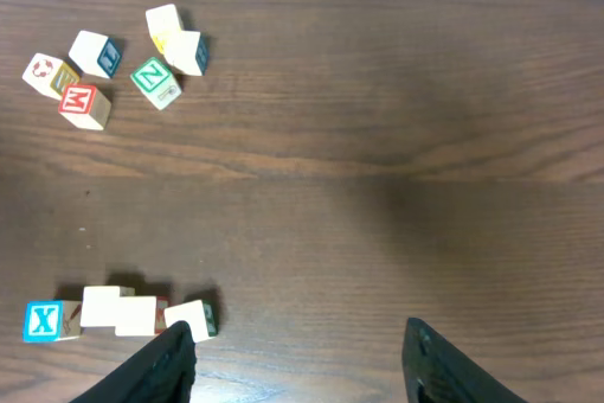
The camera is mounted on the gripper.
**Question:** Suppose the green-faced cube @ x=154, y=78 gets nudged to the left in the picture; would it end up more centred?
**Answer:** No.

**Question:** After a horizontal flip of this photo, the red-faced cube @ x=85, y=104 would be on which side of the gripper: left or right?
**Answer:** Right.

